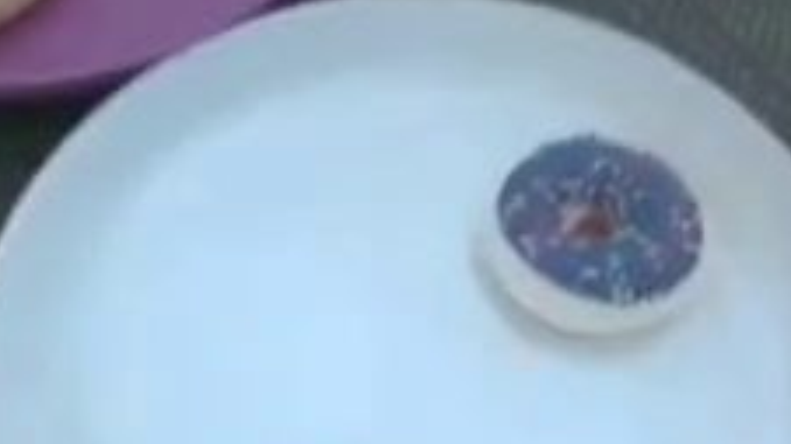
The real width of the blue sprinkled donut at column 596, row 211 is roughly 4.6 centimeters.
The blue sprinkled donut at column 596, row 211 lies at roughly 26.0 centimeters from the camera.
